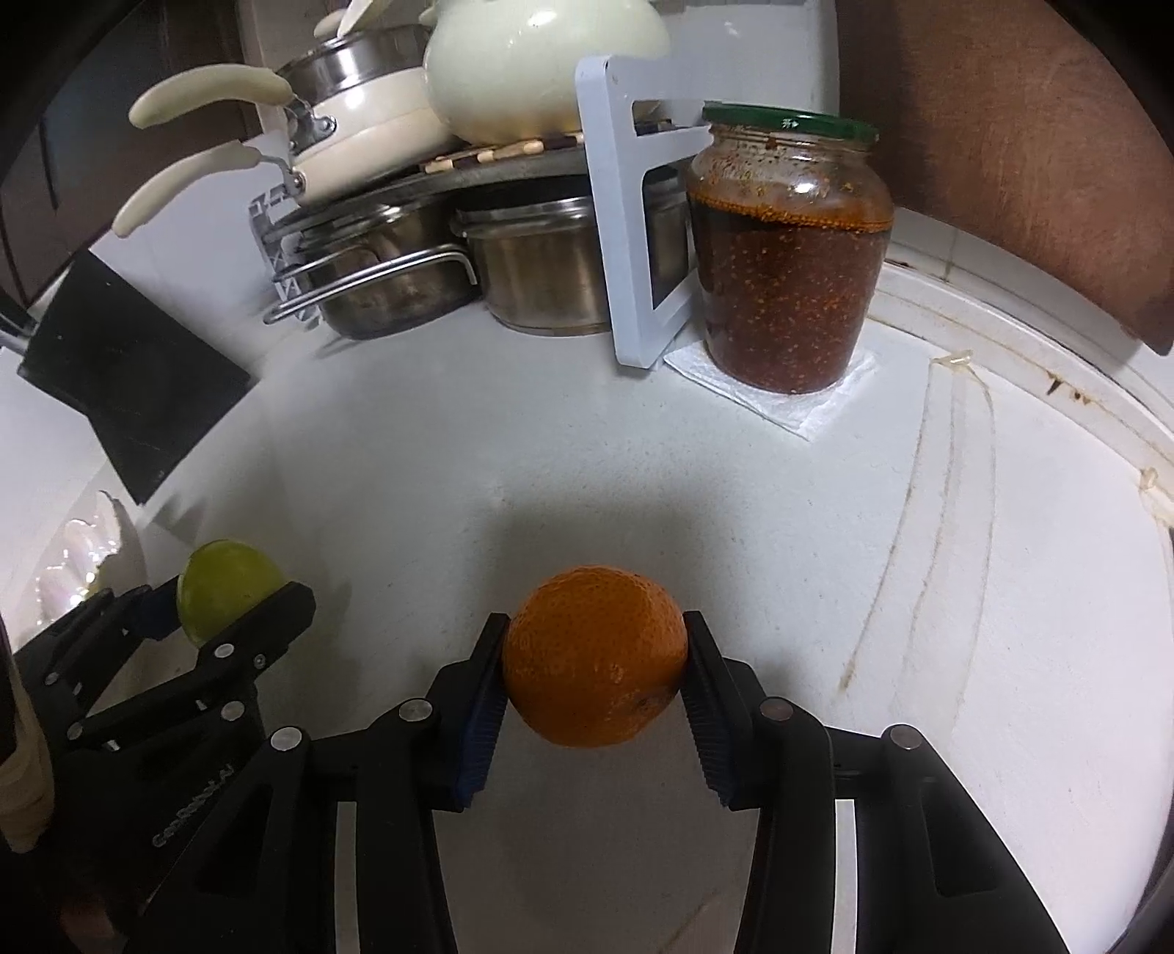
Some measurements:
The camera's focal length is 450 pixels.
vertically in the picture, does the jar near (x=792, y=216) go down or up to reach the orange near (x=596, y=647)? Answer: Down
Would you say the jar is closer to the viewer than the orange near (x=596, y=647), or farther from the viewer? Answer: Farther
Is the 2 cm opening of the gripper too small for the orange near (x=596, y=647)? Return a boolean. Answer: True
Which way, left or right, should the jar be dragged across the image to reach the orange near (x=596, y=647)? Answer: Left
